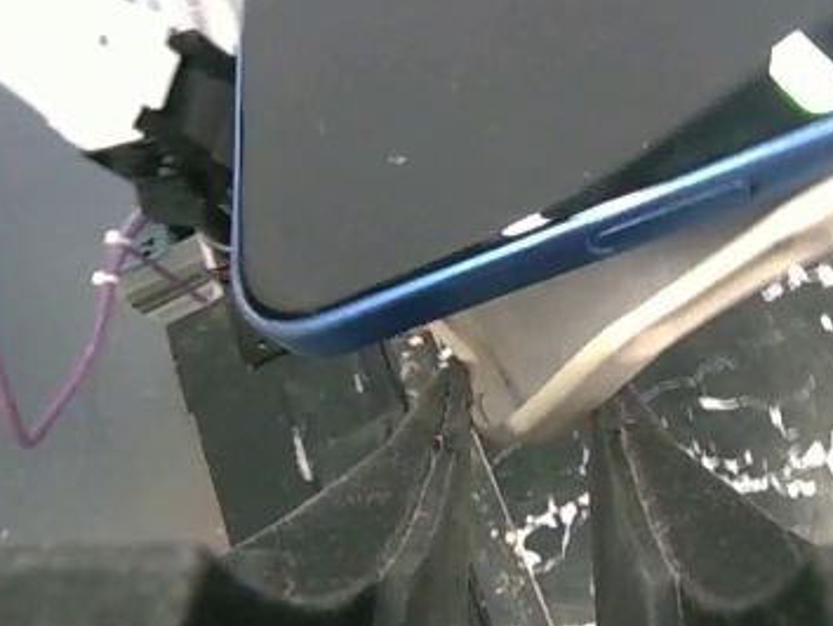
[request] Please find the distance between the phone seen at (x=547, y=52) and the gripper's fingertips. Round it.
[reply] The distance from the fingertips to the phone seen at (x=547, y=52) is 6 centimeters.
